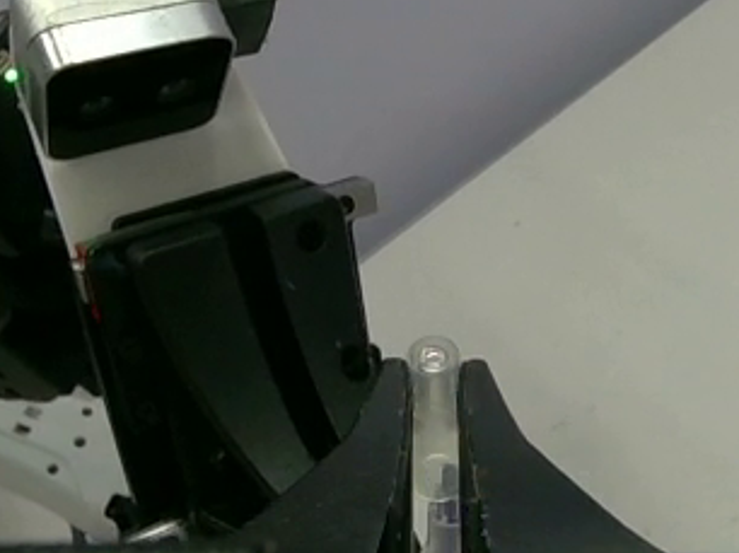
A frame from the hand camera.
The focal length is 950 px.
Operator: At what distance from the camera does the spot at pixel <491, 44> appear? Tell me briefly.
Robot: It's 797 millimeters away.
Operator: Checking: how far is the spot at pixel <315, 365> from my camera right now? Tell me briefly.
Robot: Roughly 228 millimeters.
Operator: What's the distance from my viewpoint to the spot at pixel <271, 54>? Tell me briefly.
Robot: Around 729 millimeters.
